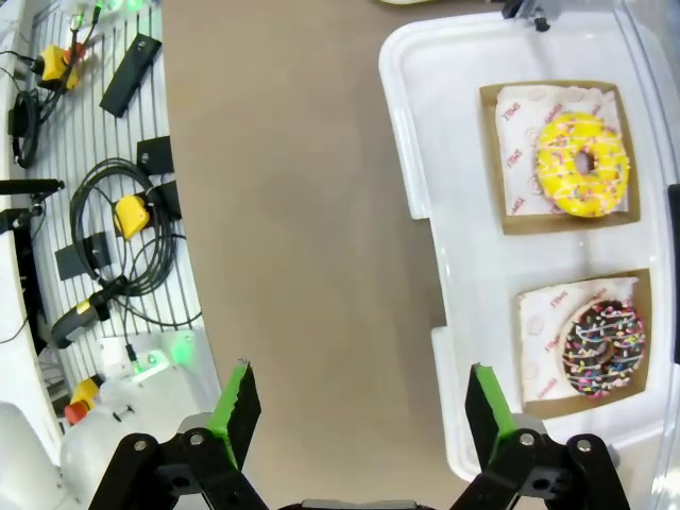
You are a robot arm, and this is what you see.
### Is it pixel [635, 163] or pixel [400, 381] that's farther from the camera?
Pixel [400, 381]

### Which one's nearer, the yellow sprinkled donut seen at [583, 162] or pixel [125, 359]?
The yellow sprinkled donut seen at [583, 162]

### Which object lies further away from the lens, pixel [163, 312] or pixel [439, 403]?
Pixel [163, 312]

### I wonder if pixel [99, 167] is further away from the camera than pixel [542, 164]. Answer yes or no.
Yes

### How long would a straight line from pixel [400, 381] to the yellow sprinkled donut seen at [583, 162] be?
Around 27.1 cm

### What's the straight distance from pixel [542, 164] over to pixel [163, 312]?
Around 57.1 cm

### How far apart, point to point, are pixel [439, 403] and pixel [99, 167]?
Around 61.3 cm

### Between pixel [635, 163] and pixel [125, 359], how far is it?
Around 75.5 cm

